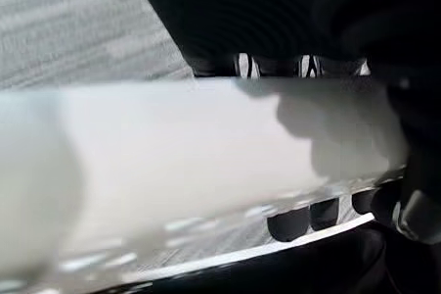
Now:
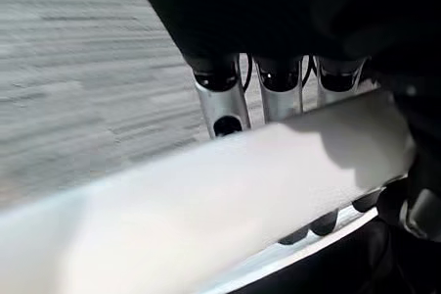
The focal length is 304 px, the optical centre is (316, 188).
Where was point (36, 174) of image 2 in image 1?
hidden
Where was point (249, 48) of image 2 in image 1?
on the gripper
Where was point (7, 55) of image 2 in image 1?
hidden
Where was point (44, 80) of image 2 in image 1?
hidden
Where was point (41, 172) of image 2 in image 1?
hidden
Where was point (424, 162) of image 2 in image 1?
on the gripper
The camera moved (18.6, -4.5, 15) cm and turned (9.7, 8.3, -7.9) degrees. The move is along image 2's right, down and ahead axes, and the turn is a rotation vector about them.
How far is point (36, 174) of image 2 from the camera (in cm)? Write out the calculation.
Same point in image 1: hidden, so can't triangulate
Depth ≈ 53.7 cm
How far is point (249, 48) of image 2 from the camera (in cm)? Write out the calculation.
Same point in image 1: it moves with the camera, so can't triangulate
Depth ≈ 6.8 cm
